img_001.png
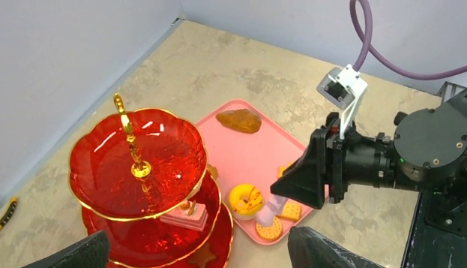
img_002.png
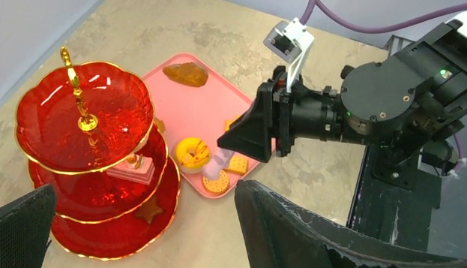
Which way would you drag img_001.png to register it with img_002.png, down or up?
Up
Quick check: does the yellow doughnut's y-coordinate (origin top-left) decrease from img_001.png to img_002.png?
Yes
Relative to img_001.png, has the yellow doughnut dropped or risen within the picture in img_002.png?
Risen
